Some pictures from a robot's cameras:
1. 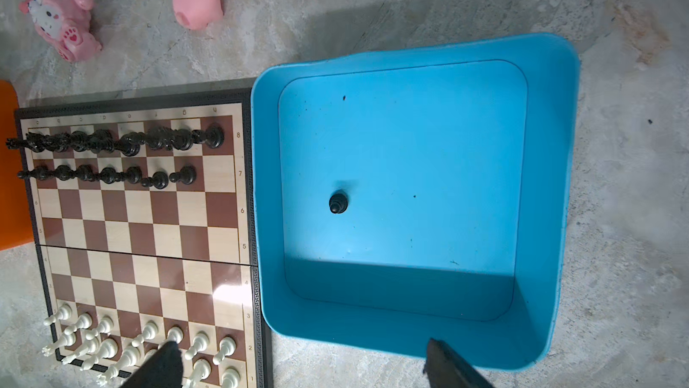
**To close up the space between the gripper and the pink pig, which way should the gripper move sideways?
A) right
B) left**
B

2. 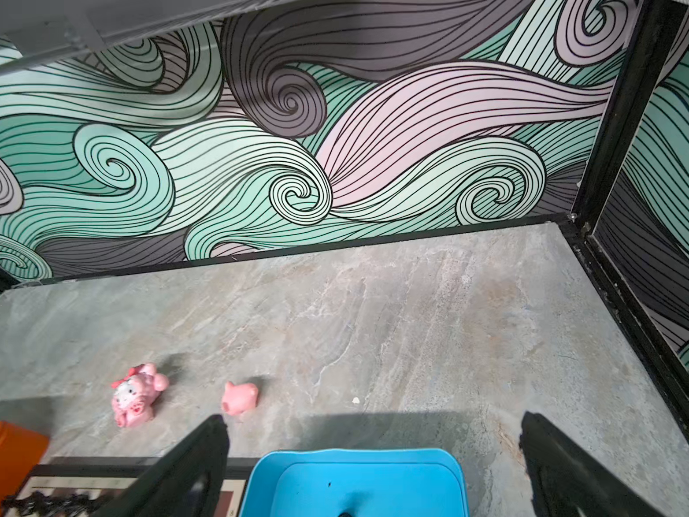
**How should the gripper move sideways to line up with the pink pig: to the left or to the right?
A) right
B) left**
B

